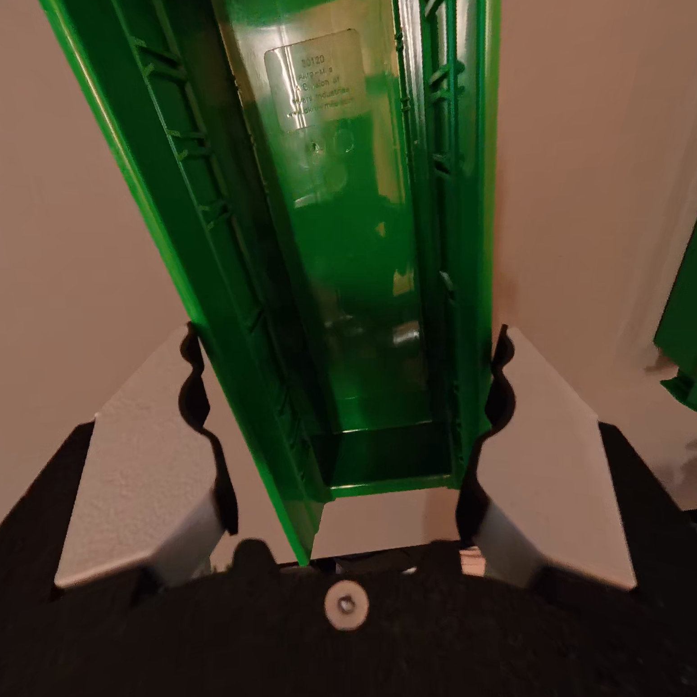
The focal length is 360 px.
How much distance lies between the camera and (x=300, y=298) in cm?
21.6

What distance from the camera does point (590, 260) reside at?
0.251 meters

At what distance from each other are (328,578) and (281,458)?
0.131 m

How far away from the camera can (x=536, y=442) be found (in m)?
0.080

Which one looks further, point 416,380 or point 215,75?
point 416,380

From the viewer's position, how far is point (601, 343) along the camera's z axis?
0.934 ft

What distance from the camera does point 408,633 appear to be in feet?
0.152

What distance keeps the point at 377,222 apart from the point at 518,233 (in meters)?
0.110

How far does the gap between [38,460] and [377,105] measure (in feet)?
1.482

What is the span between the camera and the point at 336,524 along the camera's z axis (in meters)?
0.416

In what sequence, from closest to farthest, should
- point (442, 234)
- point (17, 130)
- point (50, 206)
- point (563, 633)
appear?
1. point (563, 633)
2. point (442, 234)
3. point (17, 130)
4. point (50, 206)

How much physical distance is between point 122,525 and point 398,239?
0.574 ft

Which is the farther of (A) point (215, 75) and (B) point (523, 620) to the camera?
(A) point (215, 75)

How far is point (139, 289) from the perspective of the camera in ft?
0.893

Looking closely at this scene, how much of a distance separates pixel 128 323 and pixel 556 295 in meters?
0.327

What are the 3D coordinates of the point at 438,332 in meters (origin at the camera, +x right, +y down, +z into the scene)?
(0.049, -0.008, 0.197)

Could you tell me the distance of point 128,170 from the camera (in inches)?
4.14

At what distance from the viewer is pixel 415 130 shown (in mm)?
165

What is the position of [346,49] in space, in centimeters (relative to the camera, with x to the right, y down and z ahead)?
(-0.1, -13.0, 16.1)

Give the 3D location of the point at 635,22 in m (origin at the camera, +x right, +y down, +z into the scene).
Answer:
(0.146, -0.166, 0.188)

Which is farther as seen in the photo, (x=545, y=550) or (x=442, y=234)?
(x=442, y=234)

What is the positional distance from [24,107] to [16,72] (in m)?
0.016

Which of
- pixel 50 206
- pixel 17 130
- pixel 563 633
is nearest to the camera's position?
pixel 563 633
